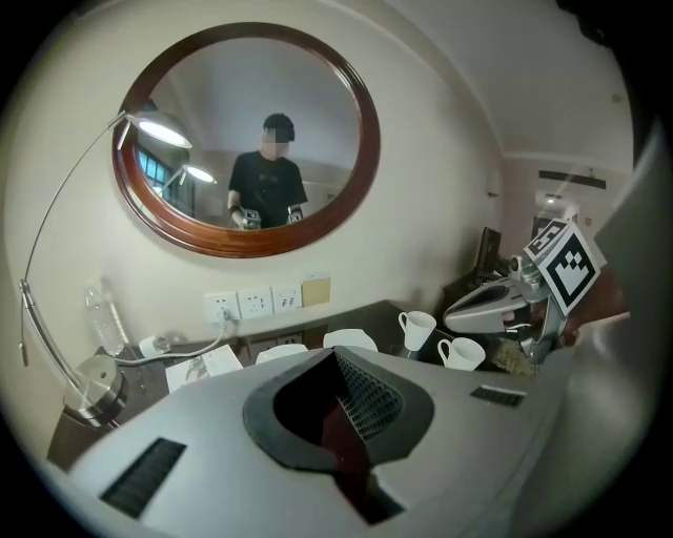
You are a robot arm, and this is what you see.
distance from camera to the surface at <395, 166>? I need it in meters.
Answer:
approximately 0.554 m
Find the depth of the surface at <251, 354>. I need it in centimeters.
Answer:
approximately 36.1 cm
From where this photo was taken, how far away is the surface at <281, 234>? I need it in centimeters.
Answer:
approximately 40.1 cm
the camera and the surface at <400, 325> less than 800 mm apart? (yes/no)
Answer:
yes
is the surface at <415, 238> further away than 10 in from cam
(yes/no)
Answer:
yes
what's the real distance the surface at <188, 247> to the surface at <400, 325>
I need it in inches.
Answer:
approximately 26.3 in
